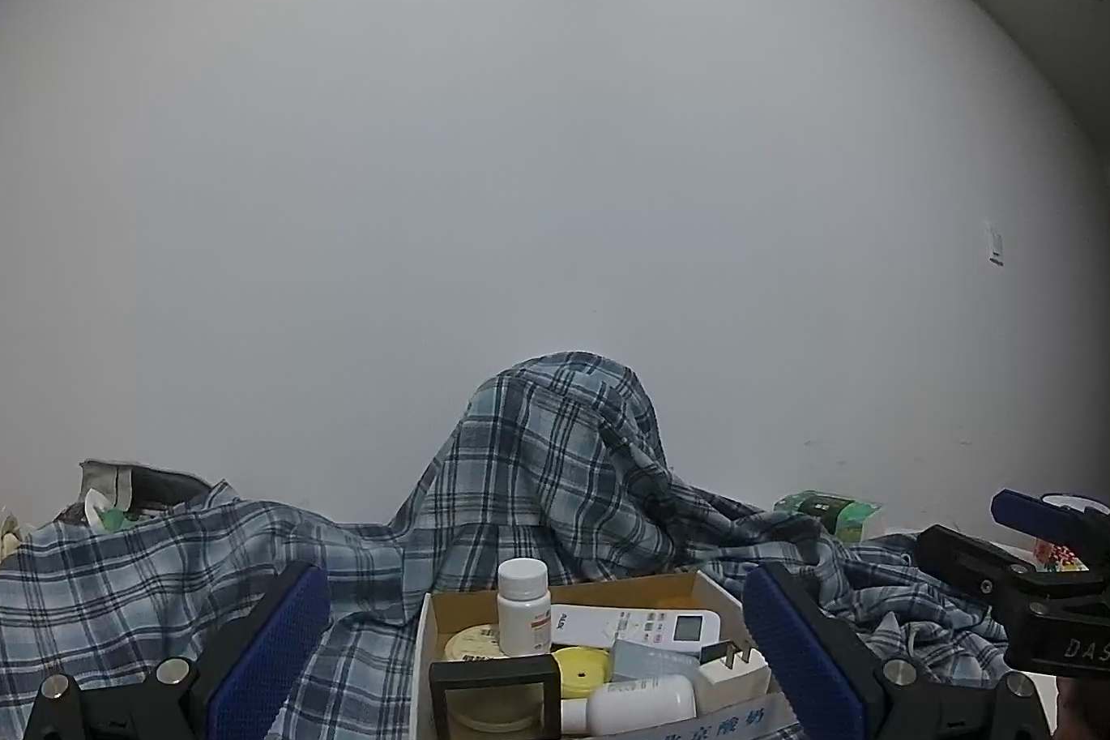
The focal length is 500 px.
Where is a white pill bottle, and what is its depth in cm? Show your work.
Pixel: (522, 576)
Endpoints: (497, 607), (550, 607)
Apparent size = 550 - 497 = 53 px
Actual size ~ 3.1 cm
Distance = focal length * actual size / apparent size = 500 * 3.1 / 53 = 29.2 cm
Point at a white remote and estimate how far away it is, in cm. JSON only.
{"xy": [576, 624], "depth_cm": 37.2}
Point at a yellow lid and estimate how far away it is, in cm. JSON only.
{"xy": [585, 668], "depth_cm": 31.9}
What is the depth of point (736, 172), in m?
0.598
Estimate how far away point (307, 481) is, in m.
0.534
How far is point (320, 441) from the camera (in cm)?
53.3
